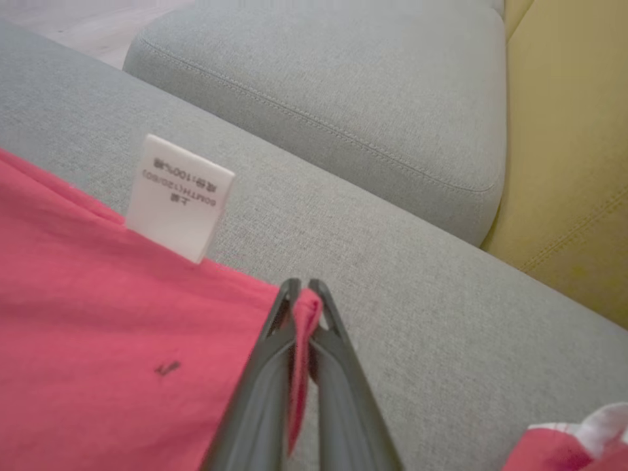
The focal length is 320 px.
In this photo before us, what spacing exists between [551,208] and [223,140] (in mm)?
338

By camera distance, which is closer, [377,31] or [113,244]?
[113,244]

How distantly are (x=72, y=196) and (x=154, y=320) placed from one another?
0.284 ft

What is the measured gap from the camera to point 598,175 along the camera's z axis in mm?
310

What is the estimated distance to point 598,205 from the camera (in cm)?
31.5

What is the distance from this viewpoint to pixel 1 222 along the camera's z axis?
161 mm

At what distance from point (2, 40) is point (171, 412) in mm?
354

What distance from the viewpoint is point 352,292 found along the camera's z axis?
7.80 inches

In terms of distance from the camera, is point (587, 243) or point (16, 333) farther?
point (587, 243)

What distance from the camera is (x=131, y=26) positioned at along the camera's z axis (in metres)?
1.096

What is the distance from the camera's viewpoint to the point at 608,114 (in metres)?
0.315

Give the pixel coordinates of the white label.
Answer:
[179, 196]

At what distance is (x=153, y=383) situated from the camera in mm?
133

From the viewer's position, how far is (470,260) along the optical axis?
26.4cm

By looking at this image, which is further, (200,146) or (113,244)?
(200,146)

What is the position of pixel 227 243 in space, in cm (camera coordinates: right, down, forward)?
(-5.2, 0.5, 19.5)

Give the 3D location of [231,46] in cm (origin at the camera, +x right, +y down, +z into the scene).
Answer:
(-10.6, -24.2, 42.8)

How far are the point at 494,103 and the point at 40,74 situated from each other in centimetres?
61.1
